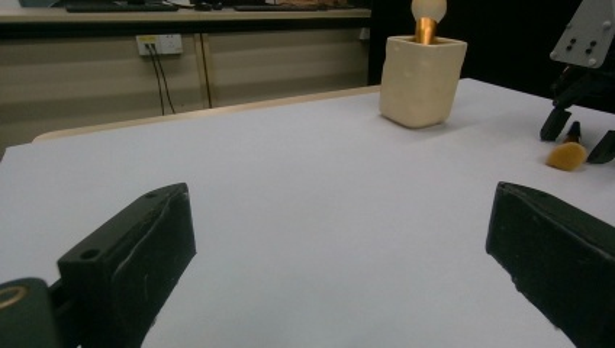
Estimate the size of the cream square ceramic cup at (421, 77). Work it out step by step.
Real size ≈ 10.1 cm
Edge pixels: (415, 126), (426, 46)
Apparent size = √((426 − 415)² + (126 − 46)²) = 81 px
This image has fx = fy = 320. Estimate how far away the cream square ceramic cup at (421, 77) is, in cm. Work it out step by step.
Distance from the camera = focal length × real size ÷ apparent size = 320 × 10.1 ÷ 81 = 39.9 cm
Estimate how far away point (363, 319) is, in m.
0.180
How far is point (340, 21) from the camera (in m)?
1.403
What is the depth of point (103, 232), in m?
0.066
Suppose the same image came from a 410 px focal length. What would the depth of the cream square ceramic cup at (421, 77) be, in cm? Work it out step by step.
Distance from the camera = focal length × real size ÷ apparent size = 410 × 10.1 ÷ 81 = 51.1 cm
